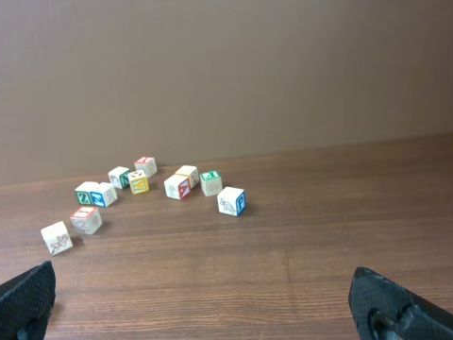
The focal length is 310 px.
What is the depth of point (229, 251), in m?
0.38
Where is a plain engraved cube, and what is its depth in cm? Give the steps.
Location: (56, 235)
Edges: (51, 225), (61, 250)
Size in pixels = sqrt((61 - 51)^2 + (250 - 225)^2) = 27 px
Real size ≈ 3.8 cm
Distance from the camera = focal length * real size / size in pixels = 310 * 3.8 / 27 = 43.6 cm
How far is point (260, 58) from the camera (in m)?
0.55
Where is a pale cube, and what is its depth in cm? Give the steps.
Location: (87, 222)
Edges: (71, 220), (101, 220)
Size in pixels = 101 - 71 = 30 px
Real size ≈ 4.3 cm
Distance from the camera = focal length * real size / size in pixels = 310 * 4.3 / 30 = 44.4 cm
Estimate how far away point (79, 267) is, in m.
0.39
